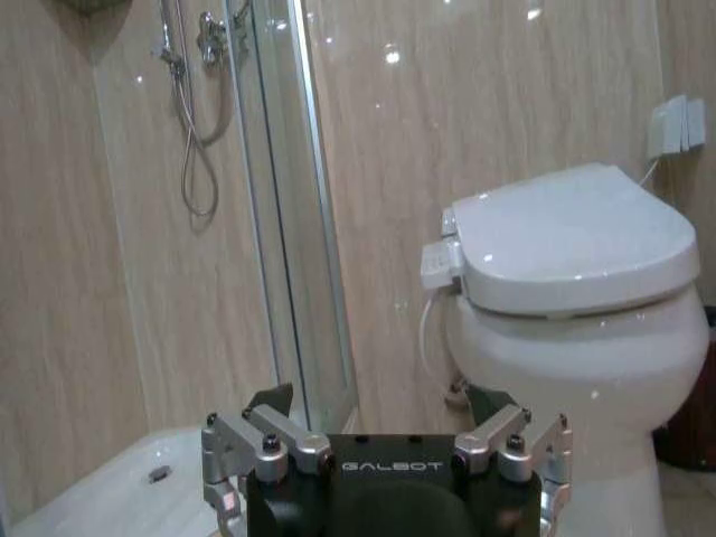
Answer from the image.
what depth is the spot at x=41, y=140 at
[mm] 1236 mm
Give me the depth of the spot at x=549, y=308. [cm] 56.7 cm
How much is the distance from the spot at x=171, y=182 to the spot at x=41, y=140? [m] 0.396 m
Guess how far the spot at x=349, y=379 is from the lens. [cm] 134.1 cm
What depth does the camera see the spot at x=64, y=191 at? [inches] 50.7 in
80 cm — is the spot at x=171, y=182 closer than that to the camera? nope
